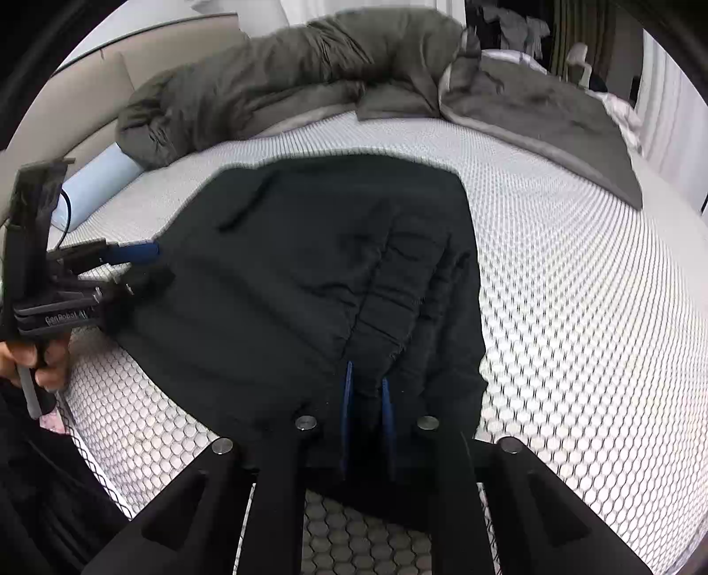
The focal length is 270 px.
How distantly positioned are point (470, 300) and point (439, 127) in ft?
1.471

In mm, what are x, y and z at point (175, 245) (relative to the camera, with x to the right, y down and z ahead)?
(-169, -53, 198)

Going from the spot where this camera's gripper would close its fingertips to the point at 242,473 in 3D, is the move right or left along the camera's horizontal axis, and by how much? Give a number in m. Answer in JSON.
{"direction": "left", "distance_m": 0.034}

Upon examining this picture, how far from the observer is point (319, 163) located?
243 mm

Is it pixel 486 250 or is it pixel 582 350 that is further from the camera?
pixel 486 250

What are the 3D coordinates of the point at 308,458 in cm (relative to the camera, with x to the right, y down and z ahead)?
(-1.5, 4.1, 6.3)

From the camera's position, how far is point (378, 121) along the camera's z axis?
47.8cm

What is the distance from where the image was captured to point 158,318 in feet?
0.500

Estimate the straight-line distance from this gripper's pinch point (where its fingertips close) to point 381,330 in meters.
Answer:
0.026

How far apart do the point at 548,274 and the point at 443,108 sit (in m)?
0.471

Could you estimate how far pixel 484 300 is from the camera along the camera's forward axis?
0.176 m

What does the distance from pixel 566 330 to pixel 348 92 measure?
0.678m

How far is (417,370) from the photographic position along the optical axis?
127 mm

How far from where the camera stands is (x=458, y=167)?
0.319 meters

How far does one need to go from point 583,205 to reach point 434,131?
0.300 metres

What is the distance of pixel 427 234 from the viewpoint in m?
0.180

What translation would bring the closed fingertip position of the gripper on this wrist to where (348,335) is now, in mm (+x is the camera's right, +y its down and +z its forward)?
(-10, -21, 9)

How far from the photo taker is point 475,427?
0.121 meters

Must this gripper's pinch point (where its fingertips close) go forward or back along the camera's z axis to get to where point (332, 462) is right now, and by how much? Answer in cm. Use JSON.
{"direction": "back", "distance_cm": 6.8}

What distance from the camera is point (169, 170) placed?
0.501m

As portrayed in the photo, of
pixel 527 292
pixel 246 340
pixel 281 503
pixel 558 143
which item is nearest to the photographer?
pixel 281 503

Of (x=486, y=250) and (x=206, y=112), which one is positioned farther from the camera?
(x=206, y=112)

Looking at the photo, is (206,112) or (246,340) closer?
(246,340)

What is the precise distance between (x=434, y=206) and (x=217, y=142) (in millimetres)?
637

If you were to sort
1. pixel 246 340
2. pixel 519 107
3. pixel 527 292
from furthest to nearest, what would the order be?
pixel 519 107 > pixel 527 292 > pixel 246 340

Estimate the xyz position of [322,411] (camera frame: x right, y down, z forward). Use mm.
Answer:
(-13, 33, 80)

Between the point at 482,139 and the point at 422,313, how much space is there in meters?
0.433
